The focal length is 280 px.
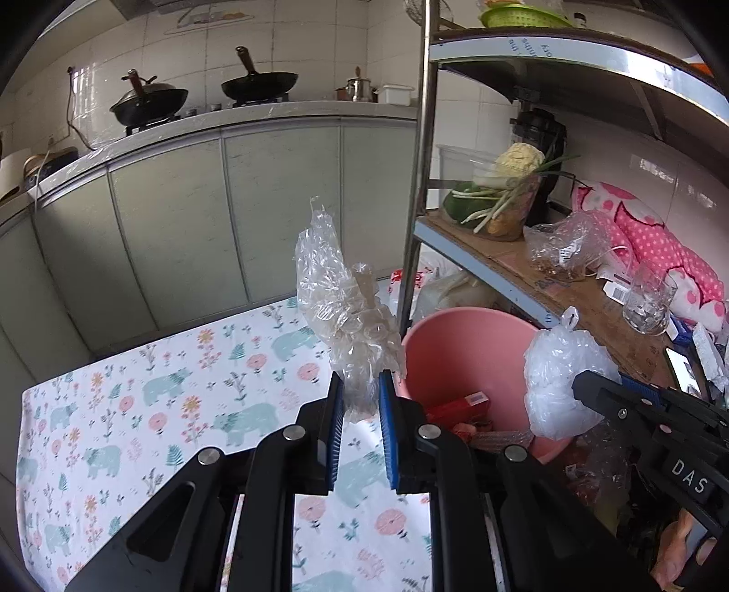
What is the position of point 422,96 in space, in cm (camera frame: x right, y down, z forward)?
(11.8, -42.2, 42.8)

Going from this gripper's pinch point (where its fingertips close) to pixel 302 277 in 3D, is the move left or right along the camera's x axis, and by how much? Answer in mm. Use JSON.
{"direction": "left", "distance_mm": 31}

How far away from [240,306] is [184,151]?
0.620 m

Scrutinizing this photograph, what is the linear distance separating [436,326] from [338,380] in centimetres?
25.0

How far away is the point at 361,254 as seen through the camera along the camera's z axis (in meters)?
1.157

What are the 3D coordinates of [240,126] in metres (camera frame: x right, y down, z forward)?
(-0.369, -0.557, 0.660)

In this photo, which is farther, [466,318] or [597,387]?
[466,318]

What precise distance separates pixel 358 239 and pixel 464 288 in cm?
59.9

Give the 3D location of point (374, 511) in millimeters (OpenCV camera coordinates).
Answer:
(9, 153, 174)

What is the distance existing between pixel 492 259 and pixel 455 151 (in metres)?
0.208

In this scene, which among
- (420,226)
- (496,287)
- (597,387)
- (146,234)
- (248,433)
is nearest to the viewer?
(597,387)

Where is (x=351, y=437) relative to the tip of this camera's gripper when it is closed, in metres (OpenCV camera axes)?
(-0.009, 0.076, 0.096)

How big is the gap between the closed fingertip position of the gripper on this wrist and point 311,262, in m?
0.065

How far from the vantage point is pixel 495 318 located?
350mm

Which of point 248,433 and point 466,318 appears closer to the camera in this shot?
point 248,433

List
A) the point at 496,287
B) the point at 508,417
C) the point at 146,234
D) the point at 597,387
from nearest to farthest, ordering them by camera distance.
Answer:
the point at 597,387 < the point at 508,417 < the point at 496,287 < the point at 146,234

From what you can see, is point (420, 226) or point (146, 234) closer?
point (420, 226)

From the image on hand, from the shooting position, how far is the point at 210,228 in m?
0.803

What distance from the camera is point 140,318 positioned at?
2.699 feet

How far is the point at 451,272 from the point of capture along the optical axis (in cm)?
95.3

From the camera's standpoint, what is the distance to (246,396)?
0.833ft

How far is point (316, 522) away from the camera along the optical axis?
0.165 m

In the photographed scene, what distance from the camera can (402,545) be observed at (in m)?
0.149

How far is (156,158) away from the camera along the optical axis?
582mm

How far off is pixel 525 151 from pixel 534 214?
152mm

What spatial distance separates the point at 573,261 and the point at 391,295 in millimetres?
715

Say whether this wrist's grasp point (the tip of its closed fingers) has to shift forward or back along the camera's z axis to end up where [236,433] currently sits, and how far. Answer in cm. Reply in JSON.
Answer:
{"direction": "forward", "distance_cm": 9.1}
